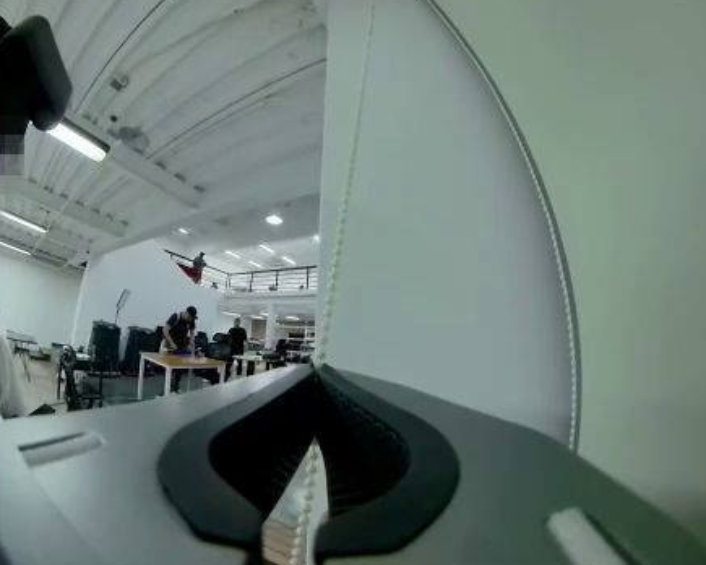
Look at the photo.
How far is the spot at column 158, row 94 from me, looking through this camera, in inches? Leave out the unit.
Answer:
36.3
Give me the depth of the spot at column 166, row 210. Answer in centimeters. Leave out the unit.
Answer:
208.2
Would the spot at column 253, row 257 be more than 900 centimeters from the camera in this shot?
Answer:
No
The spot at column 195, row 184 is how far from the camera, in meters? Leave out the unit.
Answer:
1.856
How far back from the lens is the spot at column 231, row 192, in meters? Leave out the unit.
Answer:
1.829
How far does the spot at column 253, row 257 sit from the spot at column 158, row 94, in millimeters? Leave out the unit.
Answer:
3016
